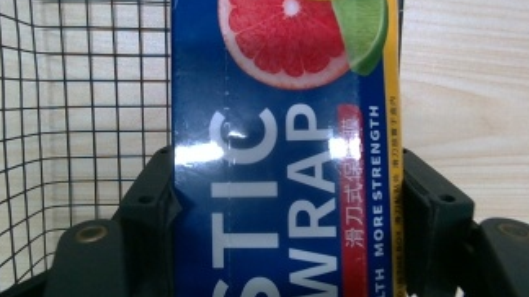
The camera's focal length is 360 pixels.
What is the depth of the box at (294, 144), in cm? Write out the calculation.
Real span ≈ 4.8 cm
Endpoints: (173, 146), (400, 143)
Span in pixels = √((400 - 173)² + (146 - 143)²) = 227 px
Depth = focal length · real span / span in pixels = 360 · 4.8 / 227 = 7.6 cm
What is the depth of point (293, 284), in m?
0.073
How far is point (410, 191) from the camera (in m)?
0.074
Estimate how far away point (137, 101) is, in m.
0.182
